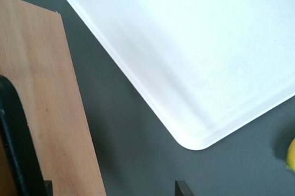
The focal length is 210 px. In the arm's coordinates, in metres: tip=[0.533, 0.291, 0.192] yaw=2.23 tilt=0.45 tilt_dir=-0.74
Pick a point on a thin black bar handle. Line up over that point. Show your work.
Thin black bar handle: at (15, 145)
Spot straight below the gripper: (173, 121)
Gap right in the picture ≈ -0.020 m
Gap up in the picture ≈ 0.049 m, ignoring height (the point only appears below the landing spot because of the viewpoint)
Picture right, in the arm's axes = (cos(yaw), sin(yaw)) = (cos(2.23), sin(2.23)) = (-0.612, 0.790)
Picture up, in the arm's axes = (-sin(yaw), cos(yaw)) = (-0.790, -0.612)
Move = gap right × picture right + gap up × picture up = -0.020 × (-0.612, 0.790) + 0.049 × (-0.790, -0.612) = (-0.026, -0.046) m
New position = tip + move = (0.533, 0.291) + (-0.026, -0.046) = (0.507, 0.245) m
Distance to move = √((-0.026)² + (-0.046)²) = 0.053 m
Lined up before the move (within 0.02 m)? 0.053 ≥ 0.02, so no
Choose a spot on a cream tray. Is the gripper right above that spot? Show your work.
Cream tray: at (192, 53)
Spot straight below the gripper: (173, 121)
Gap right in the picture ≈ 0.025 m
Gap up in the picture ≈ 0.104 m
Picture right, in the arm's axes = (cos(yaw), sin(yaw)) = (cos(2.23), sin(2.23)) = (-0.612, 0.790)
Picture up, in the arm's axes = (-sin(yaw), cos(yaw)) = (-0.790, -0.612)
Move = gap right × picture right + gap up × picture up = 0.025 × (-0.612, 0.790) + 0.104 × (-0.790, -0.612) = (-0.097, -0.044) m
New position = tip + move = (0.533, 0.291) + (-0.097, -0.044) = (0.436, 0.247) m
Distance to move = √((-0.097)² + (-0.044)²) = 0.107 m
Lined up (within 0.02 m)? 0.107 ≥ 0.02, so no
